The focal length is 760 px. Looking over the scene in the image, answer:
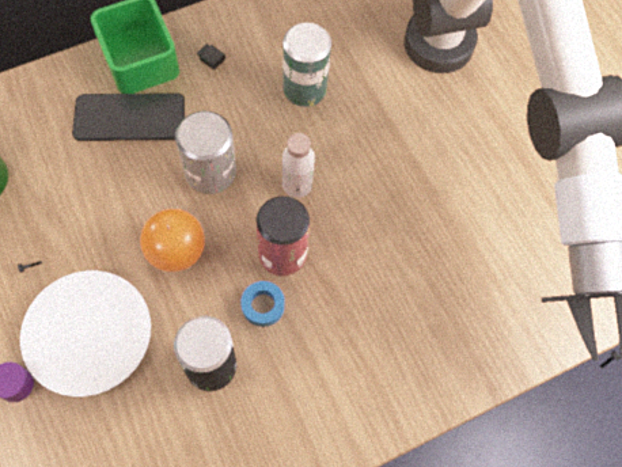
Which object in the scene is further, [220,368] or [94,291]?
[94,291]

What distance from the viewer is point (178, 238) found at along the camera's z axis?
3.181 ft

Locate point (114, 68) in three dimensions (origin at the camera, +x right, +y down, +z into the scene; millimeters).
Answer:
(-280, -236, 1079)

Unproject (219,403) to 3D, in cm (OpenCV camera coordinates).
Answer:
(-11.6, 21.5, 96.6)

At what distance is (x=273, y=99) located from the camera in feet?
3.74

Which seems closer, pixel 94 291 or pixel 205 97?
pixel 94 291

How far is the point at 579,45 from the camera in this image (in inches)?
32.55

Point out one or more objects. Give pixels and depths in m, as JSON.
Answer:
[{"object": "bottle", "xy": [298, 166], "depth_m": 0.997}, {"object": "plate", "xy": [84, 333], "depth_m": 0.990}, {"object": "can", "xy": [306, 64], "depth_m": 1.033}]

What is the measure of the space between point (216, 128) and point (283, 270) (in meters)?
0.21

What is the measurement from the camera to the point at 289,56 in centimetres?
103.2

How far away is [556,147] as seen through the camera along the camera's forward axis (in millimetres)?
848

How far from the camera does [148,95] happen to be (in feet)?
3.69

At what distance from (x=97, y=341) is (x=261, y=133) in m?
0.38

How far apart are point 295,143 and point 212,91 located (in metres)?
0.23

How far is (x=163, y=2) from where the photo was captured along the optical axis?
5.514 feet

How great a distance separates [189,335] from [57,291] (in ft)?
0.77

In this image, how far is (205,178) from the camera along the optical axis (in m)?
1.03
